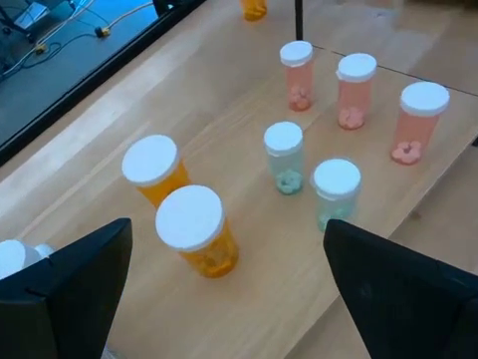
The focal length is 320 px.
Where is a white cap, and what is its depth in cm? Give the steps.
Location: (189, 215)
Edge pixels: (165, 243), (215, 193)
Size in pixels = √((215 − 165)² + (243 − 193)²) = 71 px
Physical size ≈ 4.4 cm
Distance from the camera = focal length × physical size / size in pixels = 320 × 4.4 / 71 = 19.8 cm
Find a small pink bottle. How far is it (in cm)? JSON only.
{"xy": [296, 53], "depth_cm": 26.9}
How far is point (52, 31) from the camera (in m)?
2.81
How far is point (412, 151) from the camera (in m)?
0.24
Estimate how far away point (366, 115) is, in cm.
28.0
